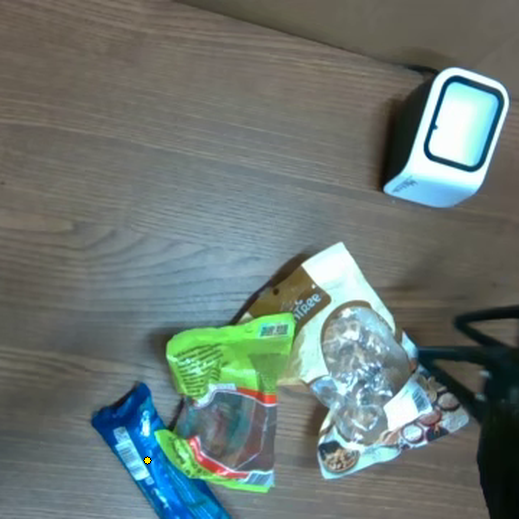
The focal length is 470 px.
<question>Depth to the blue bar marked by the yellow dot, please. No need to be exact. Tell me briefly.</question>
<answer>Approximately 41 centimetres.</answer>
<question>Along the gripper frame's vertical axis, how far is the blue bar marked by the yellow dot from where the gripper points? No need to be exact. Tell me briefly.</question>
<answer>26 centimetres down in the tool frame.</answer>
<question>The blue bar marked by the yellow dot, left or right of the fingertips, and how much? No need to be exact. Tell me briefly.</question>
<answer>7 centimetres left.</answer>
